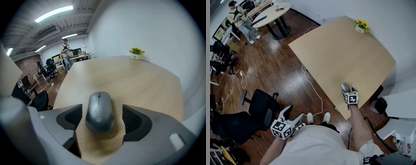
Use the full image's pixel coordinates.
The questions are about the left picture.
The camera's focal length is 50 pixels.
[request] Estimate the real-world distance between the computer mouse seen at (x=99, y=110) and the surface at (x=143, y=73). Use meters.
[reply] 0.349 m.
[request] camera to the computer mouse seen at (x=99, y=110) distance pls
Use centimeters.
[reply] 7.9 cm.
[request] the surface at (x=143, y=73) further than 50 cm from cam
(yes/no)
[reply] No.
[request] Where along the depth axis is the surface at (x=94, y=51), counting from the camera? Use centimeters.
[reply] 277.5 cm.
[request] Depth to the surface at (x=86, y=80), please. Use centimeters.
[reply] 23.9 cm.
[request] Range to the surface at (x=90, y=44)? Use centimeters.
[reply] 332.0 cm.
